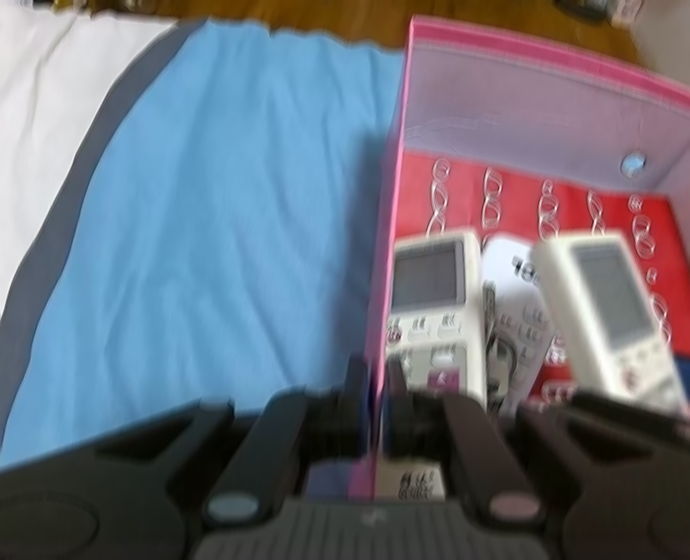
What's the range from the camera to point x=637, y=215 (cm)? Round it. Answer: 27 cm.
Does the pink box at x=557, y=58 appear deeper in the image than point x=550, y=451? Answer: Yes.
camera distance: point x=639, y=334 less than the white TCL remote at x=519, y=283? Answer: Yes.
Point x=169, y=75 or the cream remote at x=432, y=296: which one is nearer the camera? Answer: The cream remote at x=432, y=296.
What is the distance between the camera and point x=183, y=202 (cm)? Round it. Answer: 28 cm.
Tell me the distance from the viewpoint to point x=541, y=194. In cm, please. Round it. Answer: 28 cm.
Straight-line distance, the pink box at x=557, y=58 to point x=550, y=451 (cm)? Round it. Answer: 23 cm.
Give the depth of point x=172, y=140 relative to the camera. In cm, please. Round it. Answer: 30 cm.
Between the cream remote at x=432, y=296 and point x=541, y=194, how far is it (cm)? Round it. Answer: 12 cm.
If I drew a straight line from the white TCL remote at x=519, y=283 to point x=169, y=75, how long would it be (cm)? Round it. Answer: 29 cm.
